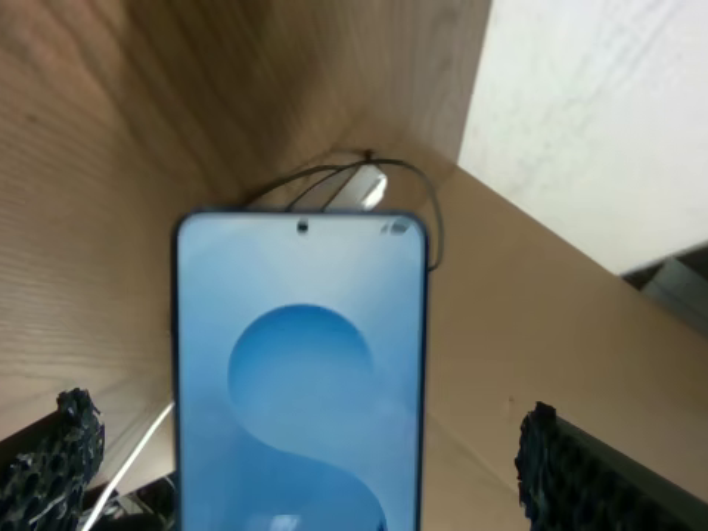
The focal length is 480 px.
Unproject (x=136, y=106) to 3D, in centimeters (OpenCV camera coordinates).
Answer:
(-10.8, -7.9, 22.9)

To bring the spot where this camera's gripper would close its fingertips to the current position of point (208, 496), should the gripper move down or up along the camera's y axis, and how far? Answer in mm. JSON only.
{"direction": "down", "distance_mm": 36}

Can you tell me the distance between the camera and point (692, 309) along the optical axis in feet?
2.845

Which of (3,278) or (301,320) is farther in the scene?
(3,278)

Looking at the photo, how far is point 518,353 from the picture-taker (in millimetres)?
886

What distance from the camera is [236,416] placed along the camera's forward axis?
140 millimetres

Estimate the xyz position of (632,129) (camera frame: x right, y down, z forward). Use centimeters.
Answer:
(31.8, -15.7, 57.8)

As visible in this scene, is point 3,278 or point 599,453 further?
point 3,278

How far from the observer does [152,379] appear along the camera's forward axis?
1.603 ft

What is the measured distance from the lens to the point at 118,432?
1.679 ft

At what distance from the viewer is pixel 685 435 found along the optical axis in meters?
0.824

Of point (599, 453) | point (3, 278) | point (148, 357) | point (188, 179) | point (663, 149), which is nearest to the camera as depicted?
point (599, 453)

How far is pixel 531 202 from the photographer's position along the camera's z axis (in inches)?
36.87

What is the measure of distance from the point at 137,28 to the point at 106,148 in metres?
0.062

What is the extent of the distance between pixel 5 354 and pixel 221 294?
22.4 centimetres

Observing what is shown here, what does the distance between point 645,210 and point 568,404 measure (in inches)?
13.87

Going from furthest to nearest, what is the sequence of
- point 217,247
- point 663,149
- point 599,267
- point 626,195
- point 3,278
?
1. point 599,267
2. point 626,195
3. point 663,149
4. point 3,278
5. point 217,247

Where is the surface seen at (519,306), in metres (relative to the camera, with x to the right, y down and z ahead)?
(0.301, 0.074, 0.907)

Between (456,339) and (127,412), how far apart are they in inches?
23.51

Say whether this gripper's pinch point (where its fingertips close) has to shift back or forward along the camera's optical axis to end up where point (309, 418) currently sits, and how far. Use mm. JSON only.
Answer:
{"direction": "forward", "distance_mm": 48}

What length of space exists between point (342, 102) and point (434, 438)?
65.9 cm

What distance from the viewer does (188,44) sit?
0.757 ft

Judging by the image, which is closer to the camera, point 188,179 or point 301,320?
point 301,320

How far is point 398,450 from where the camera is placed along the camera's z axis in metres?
0.147

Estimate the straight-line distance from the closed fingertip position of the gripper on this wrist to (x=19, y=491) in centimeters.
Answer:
4.9

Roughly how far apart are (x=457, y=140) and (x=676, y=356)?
520 millimetres

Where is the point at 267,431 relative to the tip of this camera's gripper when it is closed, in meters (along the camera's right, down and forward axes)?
(-0.017, 0.016, 0.047)
